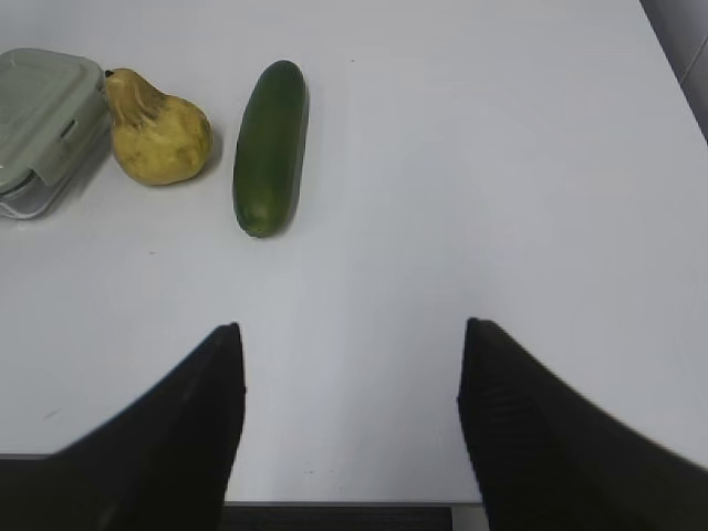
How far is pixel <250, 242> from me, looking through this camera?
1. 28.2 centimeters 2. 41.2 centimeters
2. 41.2 centimeters
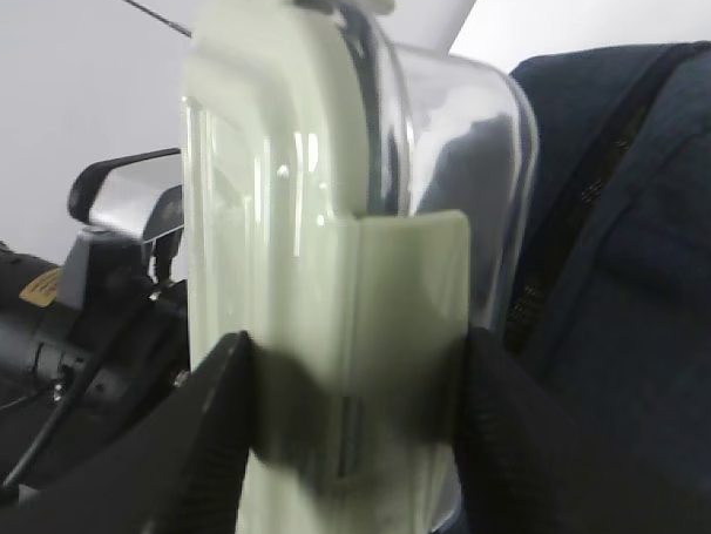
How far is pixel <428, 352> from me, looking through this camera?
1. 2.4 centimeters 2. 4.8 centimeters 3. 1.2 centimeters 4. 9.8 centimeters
4. 9.8 centimeters
